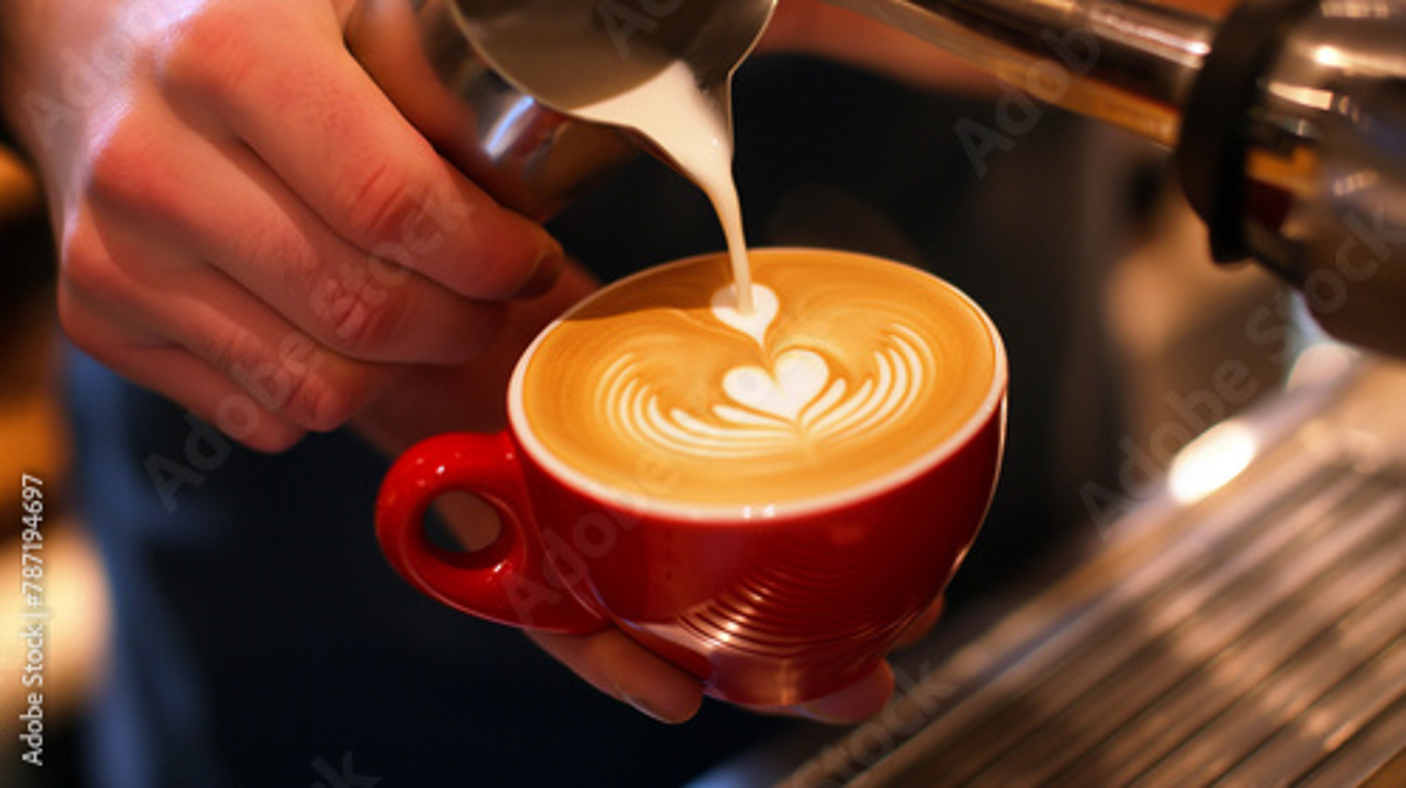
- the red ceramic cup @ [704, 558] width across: 3.3 in.
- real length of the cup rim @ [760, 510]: 3.9 in.
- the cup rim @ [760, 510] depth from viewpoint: 13.9 in.
